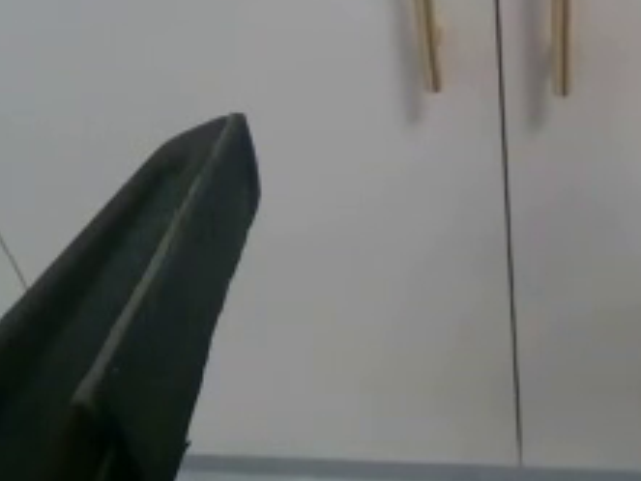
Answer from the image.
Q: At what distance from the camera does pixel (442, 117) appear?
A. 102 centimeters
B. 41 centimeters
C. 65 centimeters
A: C.
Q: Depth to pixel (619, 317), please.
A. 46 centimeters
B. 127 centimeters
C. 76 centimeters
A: C.
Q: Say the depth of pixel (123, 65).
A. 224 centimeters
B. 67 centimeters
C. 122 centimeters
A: B.
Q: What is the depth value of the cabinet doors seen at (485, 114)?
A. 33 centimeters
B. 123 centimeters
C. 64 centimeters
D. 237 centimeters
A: C.
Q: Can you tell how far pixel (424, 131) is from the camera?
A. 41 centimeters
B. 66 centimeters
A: B.
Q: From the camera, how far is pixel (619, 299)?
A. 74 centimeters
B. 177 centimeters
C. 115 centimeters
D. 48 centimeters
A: A.
